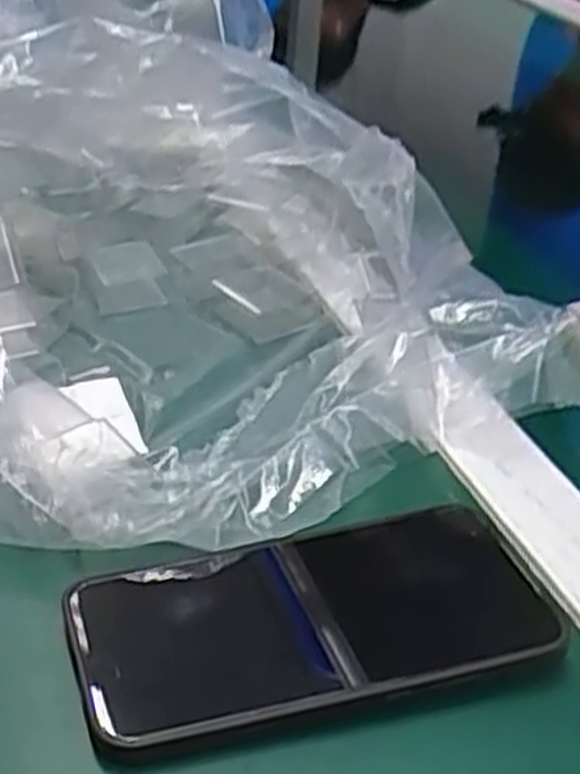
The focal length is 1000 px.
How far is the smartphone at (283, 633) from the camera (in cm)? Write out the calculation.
Edge pixels: (78, 690), (539, 592)
True span parallel to the image plane ≈ 16.4 cm
Span in pixels = √((539 - 78)² + (690 - 592)²) = 471 px
Distance from the camera = focal length · true span / span in pixels = 1000 · 16.4 / 471 = 34.8 cm
